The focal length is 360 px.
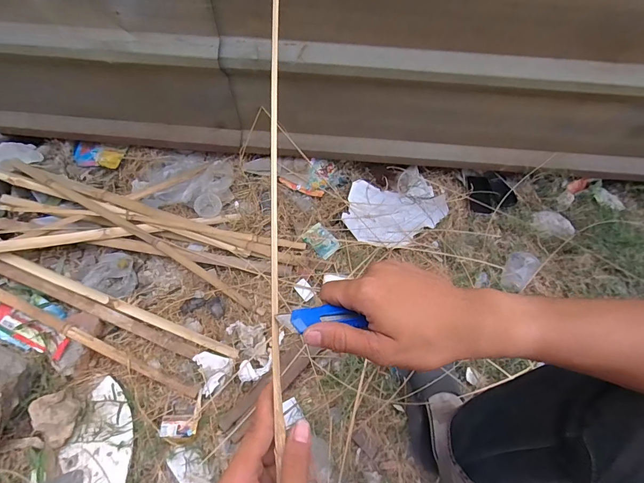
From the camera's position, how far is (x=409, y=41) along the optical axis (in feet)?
2.60

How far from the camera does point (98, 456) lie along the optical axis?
684 mm

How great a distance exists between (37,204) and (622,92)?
1415mm

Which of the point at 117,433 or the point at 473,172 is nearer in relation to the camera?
the point at 117,433

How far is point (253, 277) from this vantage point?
888mm

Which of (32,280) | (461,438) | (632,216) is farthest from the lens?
(632,216)

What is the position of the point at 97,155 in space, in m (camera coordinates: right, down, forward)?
(-0.645, -0.248, 1.023)

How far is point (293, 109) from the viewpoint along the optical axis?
3.162 ft

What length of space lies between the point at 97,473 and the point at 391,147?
1.02m

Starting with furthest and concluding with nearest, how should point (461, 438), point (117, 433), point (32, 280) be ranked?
point (32, 280) → point (117, 433) → point (461, 438)

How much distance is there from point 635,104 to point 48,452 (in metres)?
1.45

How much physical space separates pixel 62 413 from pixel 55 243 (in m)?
0.38

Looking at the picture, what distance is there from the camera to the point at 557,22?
2.362ft

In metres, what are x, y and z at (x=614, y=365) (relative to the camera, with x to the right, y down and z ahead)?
(0.209, 0.089, 0.256)

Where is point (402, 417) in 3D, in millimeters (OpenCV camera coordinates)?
(167, 364, 739)

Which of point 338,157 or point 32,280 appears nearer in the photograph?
point 32,280

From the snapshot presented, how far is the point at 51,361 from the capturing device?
73.5cm

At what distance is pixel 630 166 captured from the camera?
39.36 inches

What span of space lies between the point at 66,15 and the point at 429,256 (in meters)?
0.99

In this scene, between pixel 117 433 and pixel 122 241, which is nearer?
pixel 117 433

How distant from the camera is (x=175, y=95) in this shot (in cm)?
92.8

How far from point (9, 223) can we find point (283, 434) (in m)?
0.93

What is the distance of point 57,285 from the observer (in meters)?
0.81
